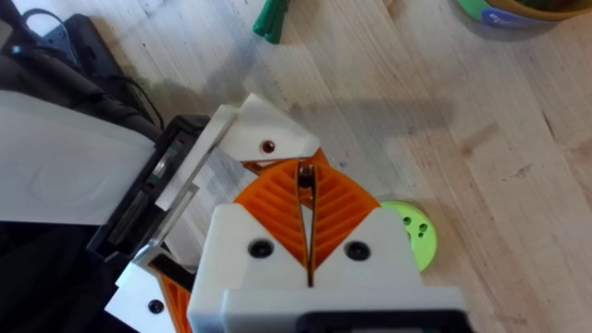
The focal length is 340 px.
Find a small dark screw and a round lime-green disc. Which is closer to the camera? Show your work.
Small dark screw: pixel (356, 248), depth: about 12.1 cm
Round lime-green disc: pixel (416, 221), depth: about 36.7 cm
Depths: 12.1 < 36.7
Closer to the camera: small dark screw
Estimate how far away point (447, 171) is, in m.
0.371
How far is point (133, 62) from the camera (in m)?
0.397
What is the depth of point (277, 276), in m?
0.107
